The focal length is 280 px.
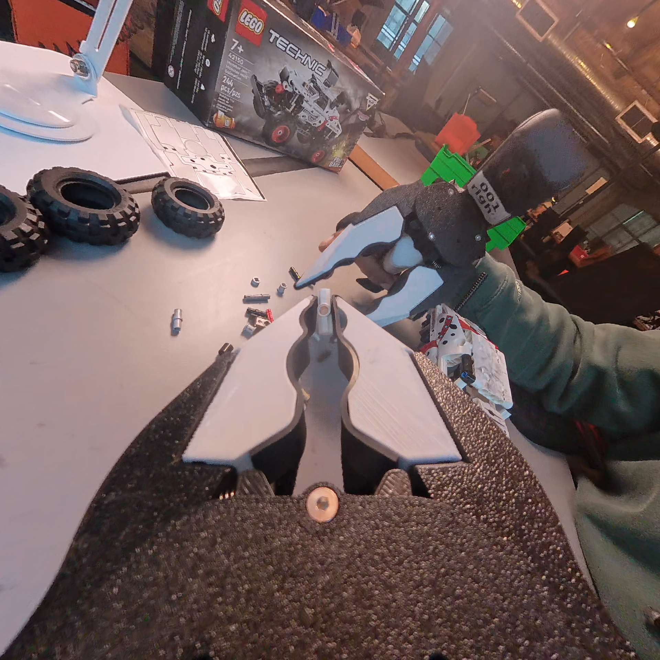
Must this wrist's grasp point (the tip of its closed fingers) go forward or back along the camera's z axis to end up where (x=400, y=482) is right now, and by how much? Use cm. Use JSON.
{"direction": "back", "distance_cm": 9.4}

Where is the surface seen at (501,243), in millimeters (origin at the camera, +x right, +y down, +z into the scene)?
(444, -223, 715)

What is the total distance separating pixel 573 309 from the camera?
3.718 ft

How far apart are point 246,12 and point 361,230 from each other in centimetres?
29.6

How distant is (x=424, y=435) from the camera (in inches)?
2.74

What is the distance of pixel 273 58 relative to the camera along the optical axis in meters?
0.337

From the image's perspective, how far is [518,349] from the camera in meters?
0.353

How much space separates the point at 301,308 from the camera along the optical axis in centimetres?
12.3

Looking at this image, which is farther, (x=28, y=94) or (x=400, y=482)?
(x=28, y=94)

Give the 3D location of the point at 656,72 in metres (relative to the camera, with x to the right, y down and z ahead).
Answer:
(4.567, -3.600, 3.874)

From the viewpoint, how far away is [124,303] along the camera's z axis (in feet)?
0.585

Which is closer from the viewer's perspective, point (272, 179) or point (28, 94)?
point (28, 94)

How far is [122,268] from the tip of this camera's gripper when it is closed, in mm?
150

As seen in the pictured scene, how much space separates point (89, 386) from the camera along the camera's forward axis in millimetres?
144

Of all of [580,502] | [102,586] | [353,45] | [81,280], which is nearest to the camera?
[102,586]

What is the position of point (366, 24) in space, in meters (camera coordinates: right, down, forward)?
(0.458, -3.860, 3.500)

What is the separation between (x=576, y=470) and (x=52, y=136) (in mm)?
685

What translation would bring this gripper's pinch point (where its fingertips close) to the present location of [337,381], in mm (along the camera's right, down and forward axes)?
(6, 59, 88)

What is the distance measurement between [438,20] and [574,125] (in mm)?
2612

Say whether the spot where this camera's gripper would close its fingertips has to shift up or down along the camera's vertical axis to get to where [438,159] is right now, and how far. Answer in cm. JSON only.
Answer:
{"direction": "up", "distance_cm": 40.1}

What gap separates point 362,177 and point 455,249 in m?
0.490

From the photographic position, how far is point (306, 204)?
1.312 feet

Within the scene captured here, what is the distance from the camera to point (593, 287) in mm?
1152

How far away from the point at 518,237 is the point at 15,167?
18.254 ft

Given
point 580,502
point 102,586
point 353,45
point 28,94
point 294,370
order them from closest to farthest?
point 102,586
point 294,370
point 28,94
point 580,502
point 353,45

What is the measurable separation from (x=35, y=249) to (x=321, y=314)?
164mm

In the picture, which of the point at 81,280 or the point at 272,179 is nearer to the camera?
the point at 81,280
